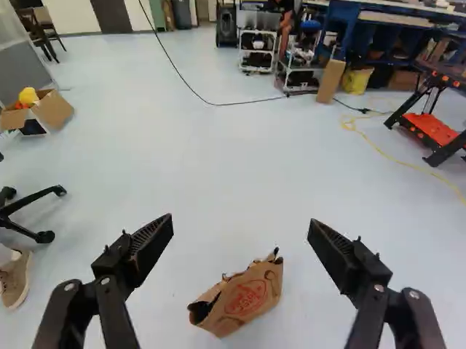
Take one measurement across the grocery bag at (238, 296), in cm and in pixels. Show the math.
Real size ≈ 35.3 cm
Edge pixels: (194, 324), (283, 270)
Size in pixels = sqrt((283 - 194)^2 + (324 - 270)^2) = 104 px
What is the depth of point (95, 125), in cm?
180.0
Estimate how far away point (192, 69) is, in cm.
306.3
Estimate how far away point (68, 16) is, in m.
4.867
